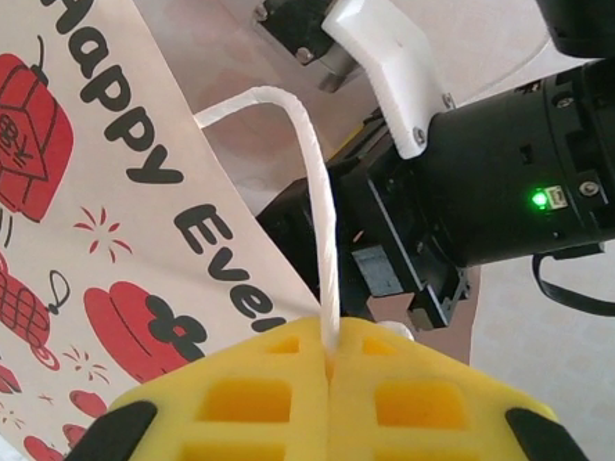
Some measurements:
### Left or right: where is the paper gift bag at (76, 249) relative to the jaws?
left

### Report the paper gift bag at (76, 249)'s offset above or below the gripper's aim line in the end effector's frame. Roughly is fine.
down: 4 cm

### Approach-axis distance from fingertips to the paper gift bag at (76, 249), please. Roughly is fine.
approx. 8 cm

